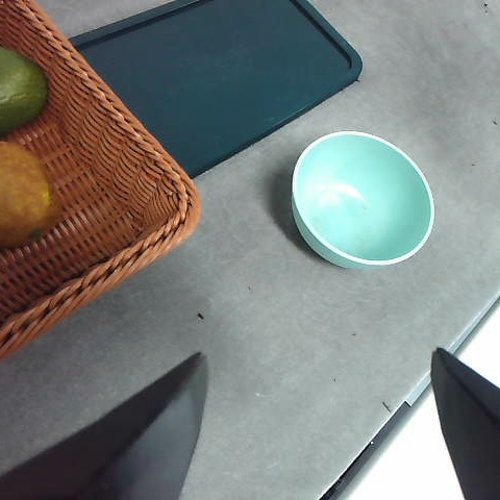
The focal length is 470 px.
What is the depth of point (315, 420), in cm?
34.9
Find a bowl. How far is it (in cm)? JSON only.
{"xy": [363, 198], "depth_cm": 43.6}
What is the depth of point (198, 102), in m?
0.425
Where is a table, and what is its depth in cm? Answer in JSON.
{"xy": [293, 354], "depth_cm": 36.3}
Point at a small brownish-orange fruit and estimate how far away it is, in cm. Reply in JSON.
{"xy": [14, 193], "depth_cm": 29.5}
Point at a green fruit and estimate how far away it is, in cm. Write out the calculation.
Location: (9, 89)
Edge pixels: (14, 50), (14, 129)
Span in pixels = 129 - 50 = 79 px
Physical span ≈ 5.4 cm
Depth = focal length × physical span / span in pixels = 470 × 5.4 / 79 = 32.1 cm
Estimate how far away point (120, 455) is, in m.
0.079
